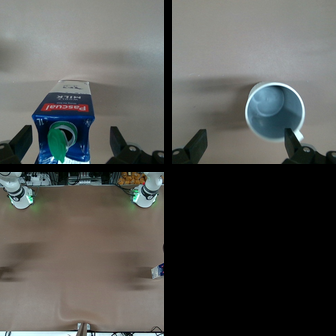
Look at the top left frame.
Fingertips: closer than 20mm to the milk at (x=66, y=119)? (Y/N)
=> N
